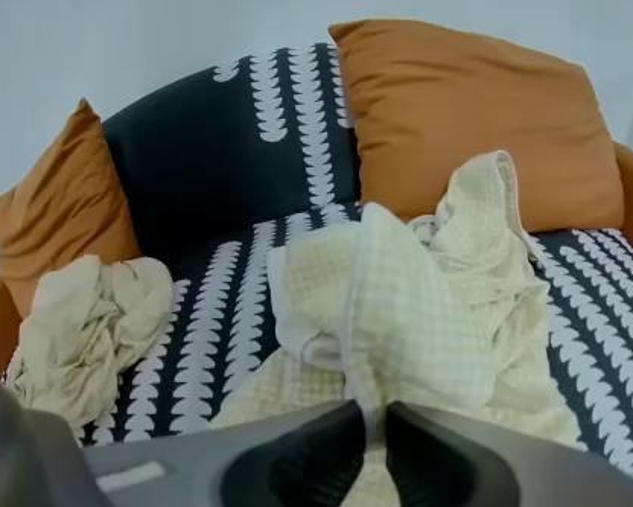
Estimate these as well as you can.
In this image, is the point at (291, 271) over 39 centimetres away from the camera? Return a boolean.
false
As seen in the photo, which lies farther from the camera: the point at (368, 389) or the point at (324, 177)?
the point at (324, 177)
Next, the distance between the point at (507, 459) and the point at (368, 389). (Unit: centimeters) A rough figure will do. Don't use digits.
six centimetres
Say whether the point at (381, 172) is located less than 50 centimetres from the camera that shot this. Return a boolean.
true
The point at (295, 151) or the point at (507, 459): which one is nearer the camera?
the point at (507, 459)
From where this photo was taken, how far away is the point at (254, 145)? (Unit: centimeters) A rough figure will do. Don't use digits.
forty-one centimetres
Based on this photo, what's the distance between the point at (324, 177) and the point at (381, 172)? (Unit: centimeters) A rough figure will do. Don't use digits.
nineteen centimetres
